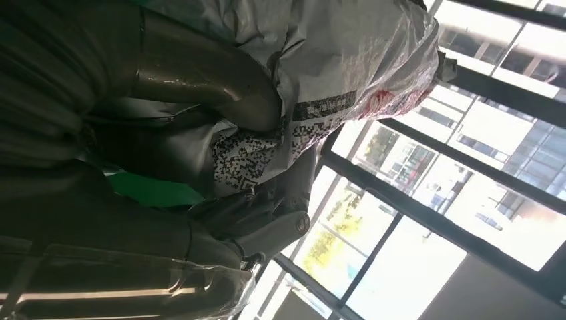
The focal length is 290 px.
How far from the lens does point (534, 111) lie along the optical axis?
2045 millimetres

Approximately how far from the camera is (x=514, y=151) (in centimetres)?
209.6

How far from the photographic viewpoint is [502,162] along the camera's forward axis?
2.124 metres

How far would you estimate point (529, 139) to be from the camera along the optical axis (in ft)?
6.745
